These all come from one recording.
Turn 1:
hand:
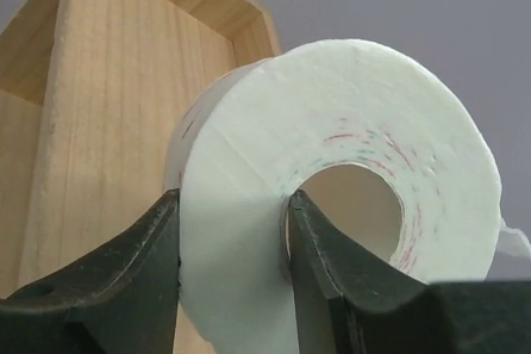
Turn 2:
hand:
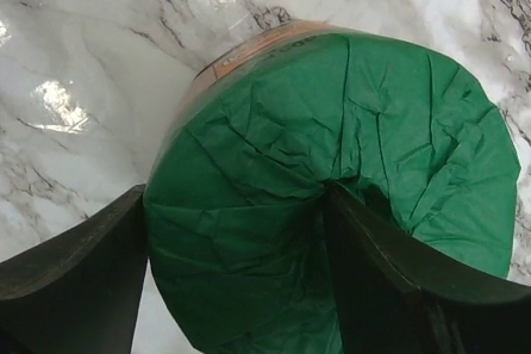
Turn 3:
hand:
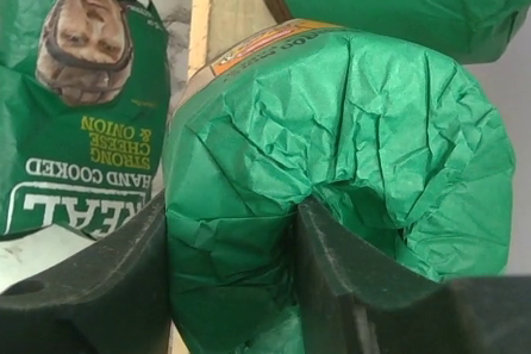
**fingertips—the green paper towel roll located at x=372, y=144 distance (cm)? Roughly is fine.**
5 centimeters

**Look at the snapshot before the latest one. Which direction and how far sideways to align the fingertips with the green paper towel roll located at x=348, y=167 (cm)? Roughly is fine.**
3 centimeters to the right

